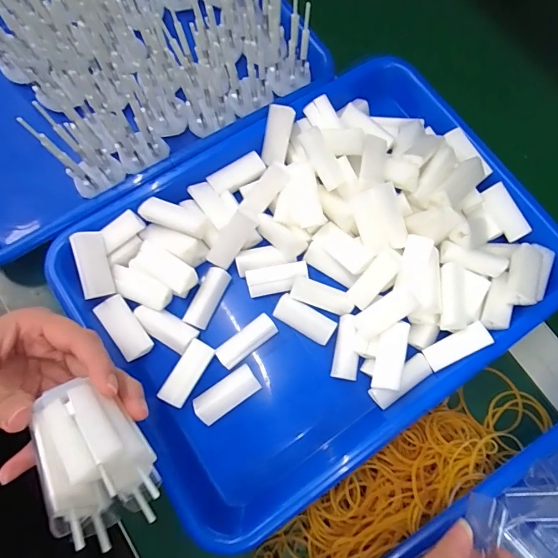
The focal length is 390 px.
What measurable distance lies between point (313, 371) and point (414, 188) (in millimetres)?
154

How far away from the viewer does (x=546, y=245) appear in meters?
0.283

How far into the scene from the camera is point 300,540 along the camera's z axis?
25.5 cm

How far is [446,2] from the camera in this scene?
108.0 centimetres

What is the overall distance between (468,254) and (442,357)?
76 mm

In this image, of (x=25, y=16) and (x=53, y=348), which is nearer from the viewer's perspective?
(x=53, y=348)

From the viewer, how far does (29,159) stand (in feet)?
1.155

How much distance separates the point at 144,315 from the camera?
0.288 meters

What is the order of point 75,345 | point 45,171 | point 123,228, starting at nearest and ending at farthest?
point 75,345
point 123,228
point 45,171

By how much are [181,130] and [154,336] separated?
0.180 metres

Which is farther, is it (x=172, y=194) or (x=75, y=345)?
(x=172, y=194)

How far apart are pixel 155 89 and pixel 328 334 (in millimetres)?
258

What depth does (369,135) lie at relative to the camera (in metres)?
0.292

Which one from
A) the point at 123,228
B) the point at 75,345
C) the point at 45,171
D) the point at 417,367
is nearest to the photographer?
the point at 75,345

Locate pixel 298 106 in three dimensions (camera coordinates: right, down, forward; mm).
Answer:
(16, -137, 314)

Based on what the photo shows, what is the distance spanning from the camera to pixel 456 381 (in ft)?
0.829

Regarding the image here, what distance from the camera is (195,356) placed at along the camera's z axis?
275mm

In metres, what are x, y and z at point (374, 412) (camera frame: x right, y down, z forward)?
(0.068, 0.095, 0.267)

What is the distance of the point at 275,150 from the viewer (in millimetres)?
316

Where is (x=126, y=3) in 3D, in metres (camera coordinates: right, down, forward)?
(-0.135, -0.246, 0.368)

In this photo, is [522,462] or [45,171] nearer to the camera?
[522,462]

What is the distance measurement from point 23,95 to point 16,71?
0.70 inches

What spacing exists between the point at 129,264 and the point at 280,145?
0.483 feet
